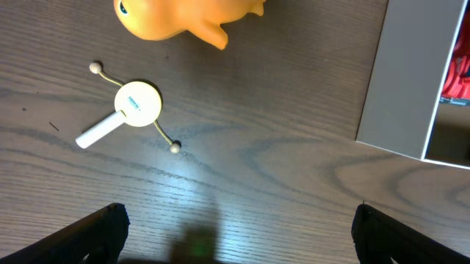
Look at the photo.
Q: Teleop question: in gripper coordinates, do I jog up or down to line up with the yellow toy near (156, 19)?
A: up
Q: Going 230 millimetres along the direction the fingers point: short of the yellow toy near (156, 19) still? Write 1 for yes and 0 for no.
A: 0
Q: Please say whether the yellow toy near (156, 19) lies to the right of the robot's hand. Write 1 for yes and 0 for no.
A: 0
